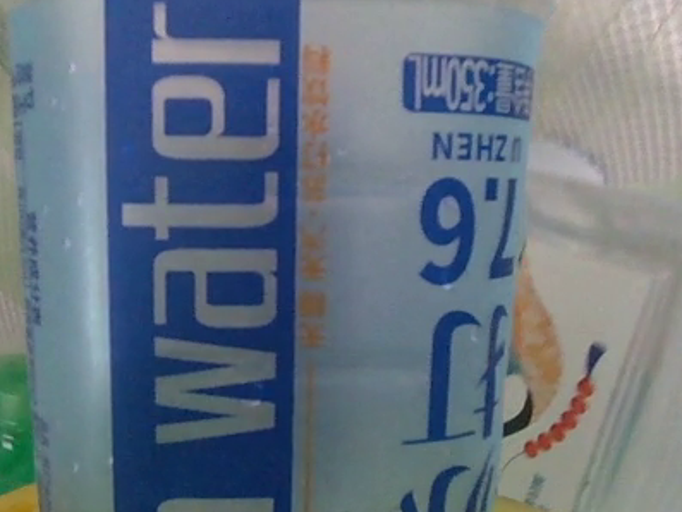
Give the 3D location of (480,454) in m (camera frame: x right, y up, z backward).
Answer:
(0.014, -0.020, -0.068)

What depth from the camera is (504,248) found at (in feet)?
0.22

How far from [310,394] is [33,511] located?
4.3cm

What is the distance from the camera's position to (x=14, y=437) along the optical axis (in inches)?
5.50

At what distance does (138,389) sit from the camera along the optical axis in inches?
2.32

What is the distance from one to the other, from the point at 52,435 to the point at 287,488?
2.3cm

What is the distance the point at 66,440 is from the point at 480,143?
0.05 m

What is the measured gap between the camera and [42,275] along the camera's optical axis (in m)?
0.06

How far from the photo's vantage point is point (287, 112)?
0.06m

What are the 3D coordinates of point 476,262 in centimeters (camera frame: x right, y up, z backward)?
(1.3, -0.1, -6.6)

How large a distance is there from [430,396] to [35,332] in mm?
38

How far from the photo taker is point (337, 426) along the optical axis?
62mm

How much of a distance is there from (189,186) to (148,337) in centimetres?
1.4

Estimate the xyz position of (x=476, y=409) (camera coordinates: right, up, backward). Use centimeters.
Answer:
(1.3, -1.5, -6.8)

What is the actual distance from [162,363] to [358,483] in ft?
0.07

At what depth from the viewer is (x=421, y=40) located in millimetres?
61

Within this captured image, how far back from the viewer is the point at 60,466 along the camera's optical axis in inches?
2.40

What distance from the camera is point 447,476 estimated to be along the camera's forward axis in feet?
0.22

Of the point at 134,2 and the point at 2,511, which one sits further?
the point at 2,511
